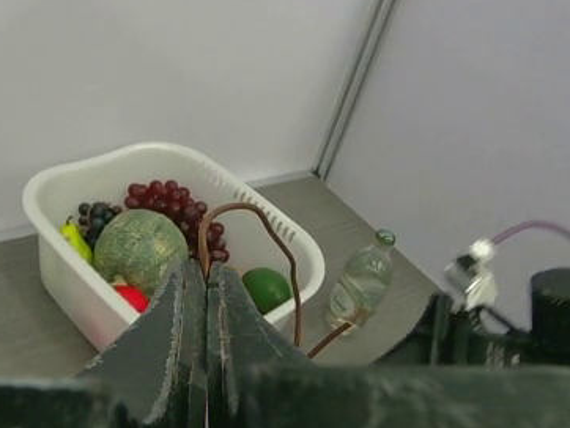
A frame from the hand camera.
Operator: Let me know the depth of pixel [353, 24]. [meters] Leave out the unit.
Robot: 1.071
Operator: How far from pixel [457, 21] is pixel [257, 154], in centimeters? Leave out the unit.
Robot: 40.2
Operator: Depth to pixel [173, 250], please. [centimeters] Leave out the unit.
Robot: 76.8
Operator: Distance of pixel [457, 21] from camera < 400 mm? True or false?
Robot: False.
